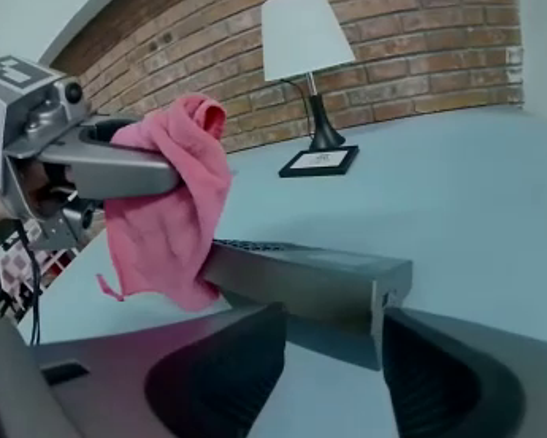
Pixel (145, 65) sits 726 mm from the camera.
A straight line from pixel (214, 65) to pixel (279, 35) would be 339 mm long.
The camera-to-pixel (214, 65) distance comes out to 657 mm.
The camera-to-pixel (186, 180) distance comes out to 165 mm.
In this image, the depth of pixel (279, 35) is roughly 398 mm.
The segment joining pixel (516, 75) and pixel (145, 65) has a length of 1189 mm.
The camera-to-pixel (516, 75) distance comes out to 361 mm.
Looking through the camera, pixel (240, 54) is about 613 mm away.
